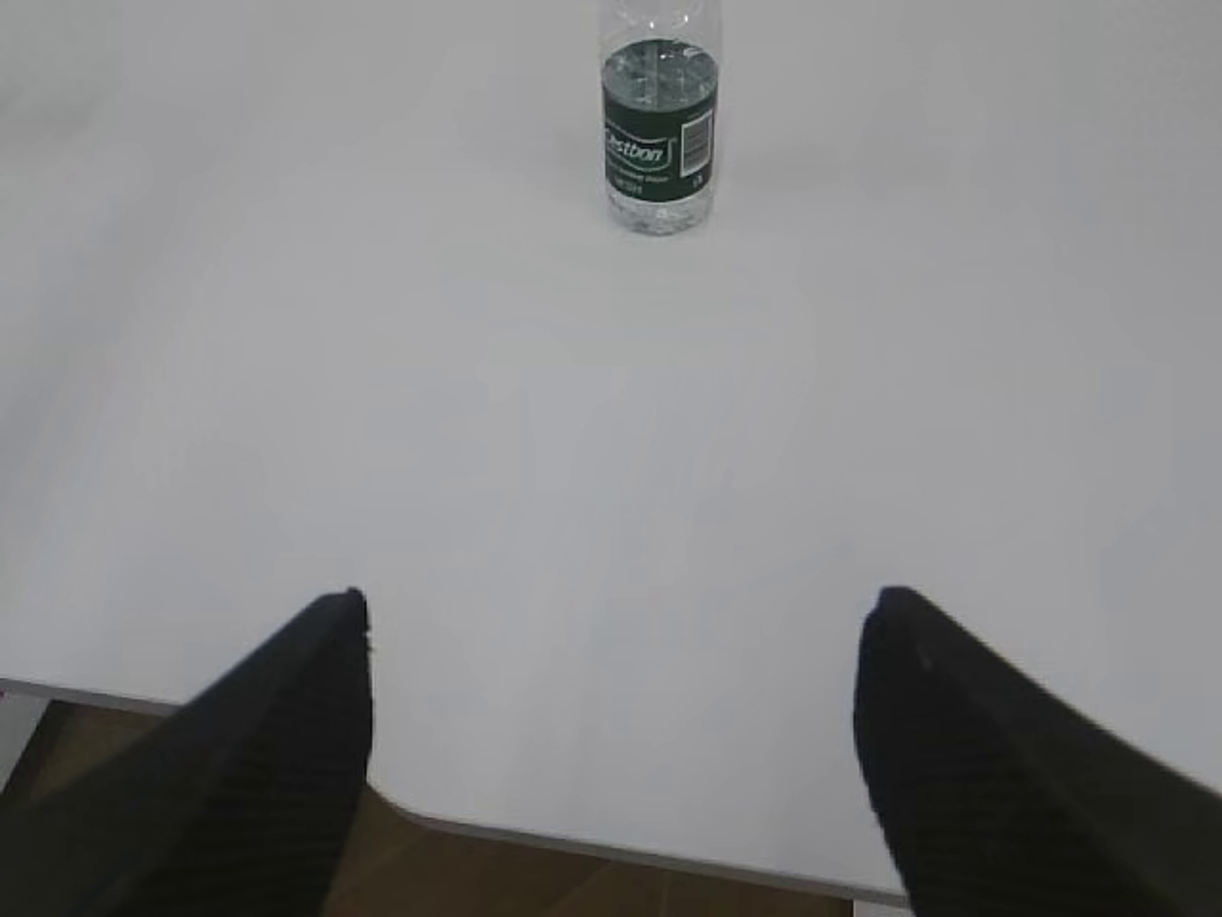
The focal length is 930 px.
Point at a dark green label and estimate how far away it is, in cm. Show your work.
Pixel: (659, 151)
Endpoints: (606, 146), (713, 146)
Size in the image = 713 − 606 = 107 px
Physical size ≈ 5.4 cm
Distance = focal length × physical size / size in the image = 930 × 5.4 / 107 = 46.9 cm
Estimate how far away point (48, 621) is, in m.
0.379
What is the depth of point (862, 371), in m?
0.443
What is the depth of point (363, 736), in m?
0.109
